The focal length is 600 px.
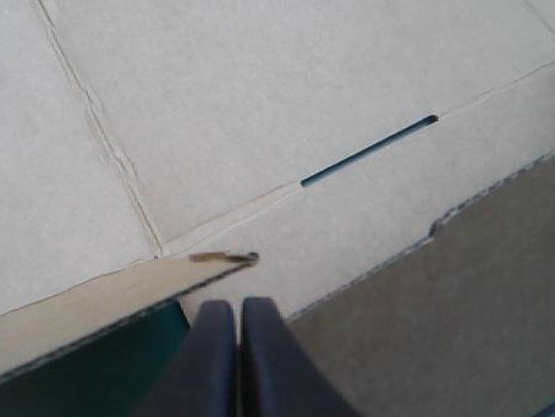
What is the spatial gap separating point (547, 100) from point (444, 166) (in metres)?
0.051

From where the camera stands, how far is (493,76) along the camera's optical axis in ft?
0.833

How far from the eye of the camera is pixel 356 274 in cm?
22.9

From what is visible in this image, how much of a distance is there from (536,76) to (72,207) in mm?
193

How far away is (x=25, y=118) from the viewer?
239 mm

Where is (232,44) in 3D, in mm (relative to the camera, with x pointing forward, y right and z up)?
(254, -19, 70)

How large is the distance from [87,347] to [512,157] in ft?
0.578

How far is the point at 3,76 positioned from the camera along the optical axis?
0.802 ft

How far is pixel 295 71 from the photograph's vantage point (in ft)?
0.825

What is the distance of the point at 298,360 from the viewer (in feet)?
0.303

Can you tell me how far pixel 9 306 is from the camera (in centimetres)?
21.8

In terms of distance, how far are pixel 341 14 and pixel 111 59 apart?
100mm

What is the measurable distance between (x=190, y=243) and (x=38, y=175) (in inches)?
2.63

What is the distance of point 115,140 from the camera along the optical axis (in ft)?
0.785

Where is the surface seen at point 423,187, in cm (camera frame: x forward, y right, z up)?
(23.9, 5.6, 0.8)

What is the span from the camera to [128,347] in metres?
0.215

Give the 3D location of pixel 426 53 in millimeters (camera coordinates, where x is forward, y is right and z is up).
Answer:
(256, 62, 65)

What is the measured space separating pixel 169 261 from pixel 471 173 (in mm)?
121
